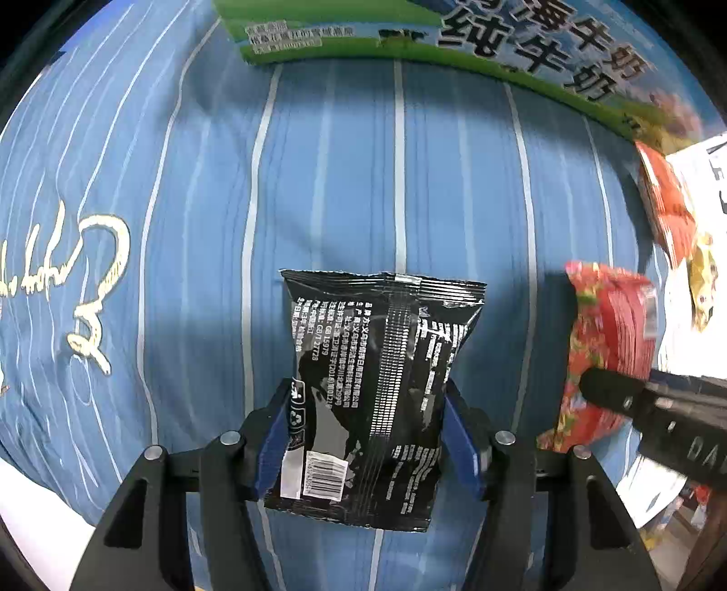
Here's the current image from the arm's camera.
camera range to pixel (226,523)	3.9cm
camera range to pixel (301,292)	10.4cm
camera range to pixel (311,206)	13.1cm
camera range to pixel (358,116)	13.0cm
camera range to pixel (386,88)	13.0cm
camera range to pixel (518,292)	13.4cm
